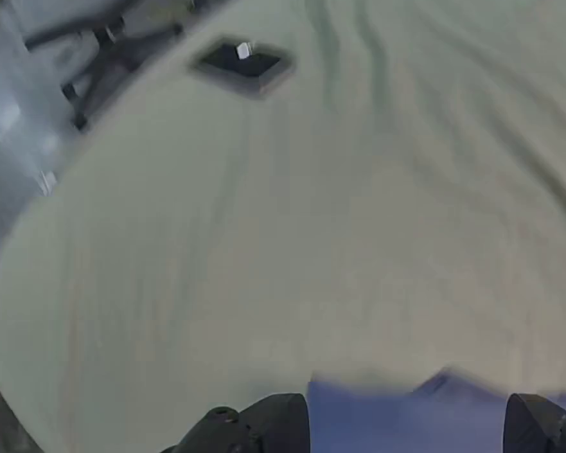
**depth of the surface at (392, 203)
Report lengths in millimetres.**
Estimated at 331 mm.

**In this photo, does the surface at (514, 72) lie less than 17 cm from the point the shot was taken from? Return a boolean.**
False

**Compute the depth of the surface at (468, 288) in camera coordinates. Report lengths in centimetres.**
That's 26.9 cm.

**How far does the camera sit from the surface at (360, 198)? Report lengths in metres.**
I'd say 0.343 m.

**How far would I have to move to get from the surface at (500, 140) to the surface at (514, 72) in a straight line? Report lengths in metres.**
Straight line: 0.148 m.

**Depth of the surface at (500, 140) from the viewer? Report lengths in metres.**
I'd say 0.337 m.

